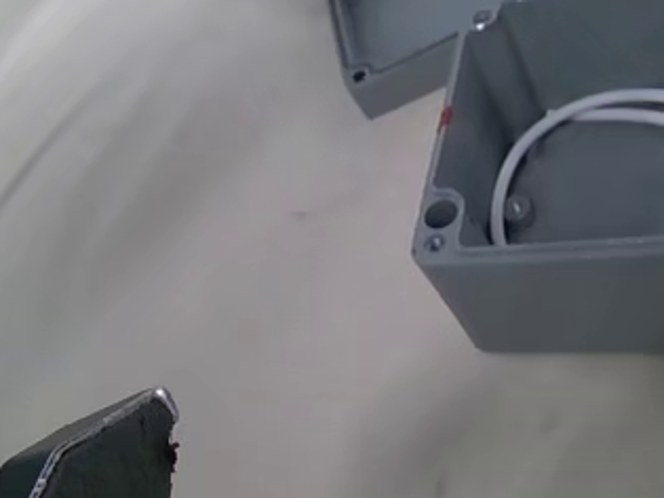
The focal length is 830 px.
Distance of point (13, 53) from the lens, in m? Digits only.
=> 0.379
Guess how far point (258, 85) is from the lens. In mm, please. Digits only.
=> 293
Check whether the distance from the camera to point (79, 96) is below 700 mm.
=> yes
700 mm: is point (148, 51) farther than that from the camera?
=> no
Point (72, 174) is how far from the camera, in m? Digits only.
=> 0.304
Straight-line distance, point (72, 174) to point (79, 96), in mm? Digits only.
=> 47
